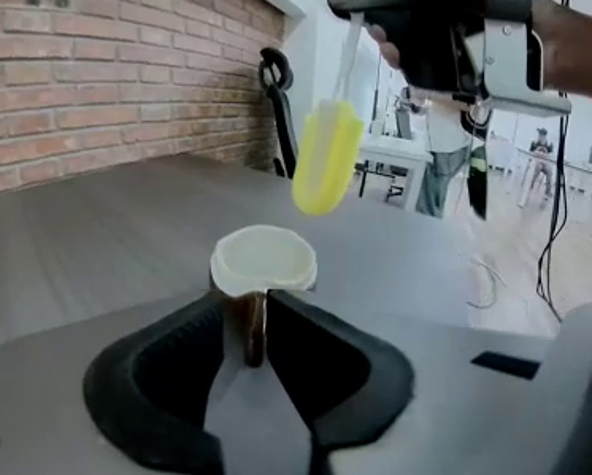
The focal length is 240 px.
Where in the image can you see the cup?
(262, 262)

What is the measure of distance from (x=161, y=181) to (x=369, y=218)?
1.522ft

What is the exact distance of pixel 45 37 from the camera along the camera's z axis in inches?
8.58

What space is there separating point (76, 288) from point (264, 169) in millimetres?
1163

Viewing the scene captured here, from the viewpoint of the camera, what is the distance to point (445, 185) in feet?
4.306

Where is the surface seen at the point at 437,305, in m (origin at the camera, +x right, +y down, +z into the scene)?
(0.165, 0.085, 0.279)

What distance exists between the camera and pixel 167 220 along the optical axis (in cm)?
36.1

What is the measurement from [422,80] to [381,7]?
66mm

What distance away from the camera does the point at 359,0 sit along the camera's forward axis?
115 millimetres

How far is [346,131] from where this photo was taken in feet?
0.535

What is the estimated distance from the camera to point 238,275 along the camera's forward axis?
0.186 meters

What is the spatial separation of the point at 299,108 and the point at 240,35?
0.508 metres

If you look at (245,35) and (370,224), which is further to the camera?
(245,35)

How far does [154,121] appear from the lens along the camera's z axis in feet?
1.931

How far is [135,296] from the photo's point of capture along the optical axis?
223mm

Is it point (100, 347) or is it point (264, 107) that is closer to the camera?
point (100, 347)

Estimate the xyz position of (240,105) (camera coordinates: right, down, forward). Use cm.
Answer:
(-23.1, -57.4, 91.9)

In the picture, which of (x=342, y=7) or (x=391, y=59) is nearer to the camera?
(x=342, y=7)
